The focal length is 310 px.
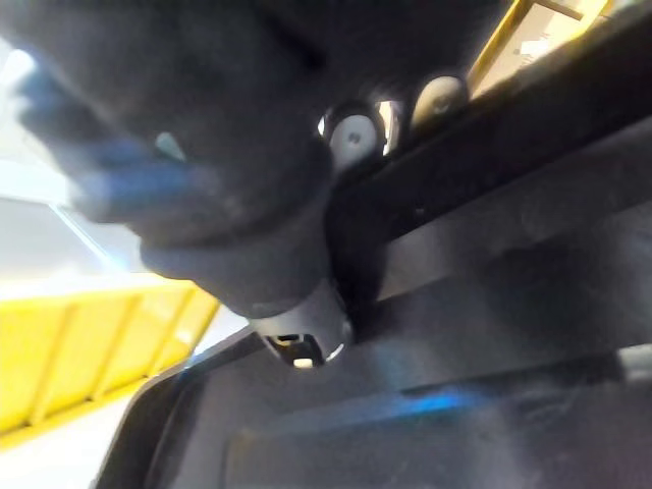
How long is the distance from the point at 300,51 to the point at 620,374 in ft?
0.336

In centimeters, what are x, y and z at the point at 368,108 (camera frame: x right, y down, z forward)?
(1.4, -4.2, 8.6)

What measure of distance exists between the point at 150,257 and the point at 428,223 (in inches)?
2.98

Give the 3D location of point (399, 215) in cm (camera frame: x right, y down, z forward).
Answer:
(2.5, -1.3, 9.6)

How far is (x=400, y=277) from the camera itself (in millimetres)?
98

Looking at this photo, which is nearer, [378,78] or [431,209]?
[378,78]

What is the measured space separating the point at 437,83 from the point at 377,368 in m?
0.084

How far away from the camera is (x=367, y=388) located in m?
0.101

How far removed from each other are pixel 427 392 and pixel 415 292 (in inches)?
1.20

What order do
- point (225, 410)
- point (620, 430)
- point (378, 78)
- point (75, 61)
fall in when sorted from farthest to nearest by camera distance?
point (225, 410) > point (620, 430) > point (378, 78) > point (75, 61)

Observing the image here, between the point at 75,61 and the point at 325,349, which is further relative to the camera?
the point at 325,349

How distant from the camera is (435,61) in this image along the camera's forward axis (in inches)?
2.48

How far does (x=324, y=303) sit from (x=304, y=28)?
0.060m

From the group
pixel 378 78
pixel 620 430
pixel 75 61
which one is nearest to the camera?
pixel 75 61

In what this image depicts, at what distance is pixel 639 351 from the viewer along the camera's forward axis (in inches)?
2.97

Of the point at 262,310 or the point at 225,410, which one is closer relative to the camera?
the point at 262,310

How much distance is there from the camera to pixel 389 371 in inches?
3.90

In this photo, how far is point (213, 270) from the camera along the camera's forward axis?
65mm

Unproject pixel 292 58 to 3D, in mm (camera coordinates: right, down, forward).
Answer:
(-4, -30, 47)

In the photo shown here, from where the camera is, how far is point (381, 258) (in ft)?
0.322

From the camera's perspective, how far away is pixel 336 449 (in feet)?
0.337

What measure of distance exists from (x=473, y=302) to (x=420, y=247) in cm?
2.3

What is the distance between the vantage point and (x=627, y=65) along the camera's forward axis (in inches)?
3.89
